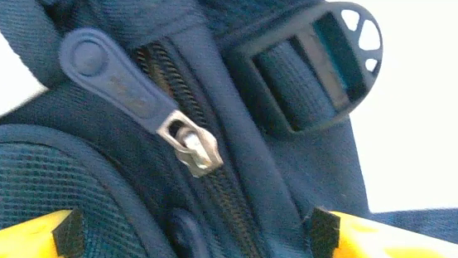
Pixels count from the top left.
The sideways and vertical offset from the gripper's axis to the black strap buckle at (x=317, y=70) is 3.5 cm right and 4.0 cm up.
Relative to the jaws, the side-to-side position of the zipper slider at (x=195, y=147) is 0.1 cm left.
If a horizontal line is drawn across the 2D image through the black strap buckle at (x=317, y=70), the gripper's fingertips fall below it.
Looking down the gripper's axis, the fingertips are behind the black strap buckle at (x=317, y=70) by 2.4 cm.
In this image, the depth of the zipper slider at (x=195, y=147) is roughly 8.6 cm.
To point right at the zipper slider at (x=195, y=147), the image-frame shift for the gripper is up.
